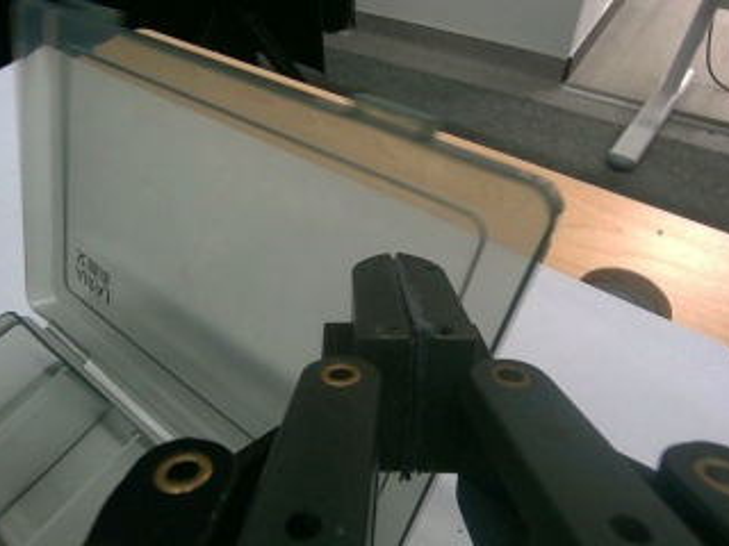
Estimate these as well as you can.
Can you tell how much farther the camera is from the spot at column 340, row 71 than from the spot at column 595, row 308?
1.37 m
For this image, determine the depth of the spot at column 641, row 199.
1.20 m
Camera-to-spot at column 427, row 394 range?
0.08 m
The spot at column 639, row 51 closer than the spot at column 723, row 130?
no
